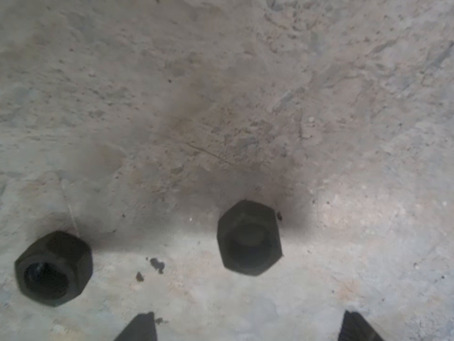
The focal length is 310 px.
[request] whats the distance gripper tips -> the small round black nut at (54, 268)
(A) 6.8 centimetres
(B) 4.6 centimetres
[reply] (A) 6.8 centimetres
